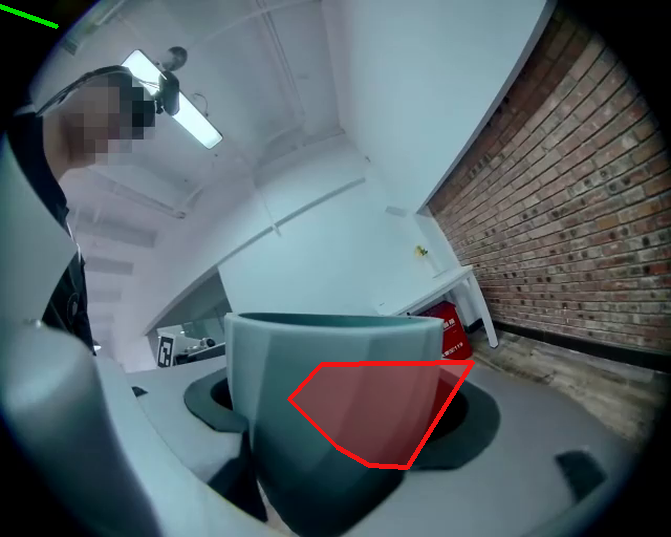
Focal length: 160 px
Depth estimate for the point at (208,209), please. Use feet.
approximately 6.6 ft
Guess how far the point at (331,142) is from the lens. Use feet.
approximately 6.0 ft
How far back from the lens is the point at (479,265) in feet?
approximately 3.6 ft
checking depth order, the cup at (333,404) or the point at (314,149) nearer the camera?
the cup at (333,404)
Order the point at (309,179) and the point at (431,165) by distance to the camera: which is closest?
the point at (431,165)
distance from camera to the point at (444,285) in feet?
approximately 3.3 ft
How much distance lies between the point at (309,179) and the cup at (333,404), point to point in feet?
approximately 7.1 ft
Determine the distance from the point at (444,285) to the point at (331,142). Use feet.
approximately 7.3 ft
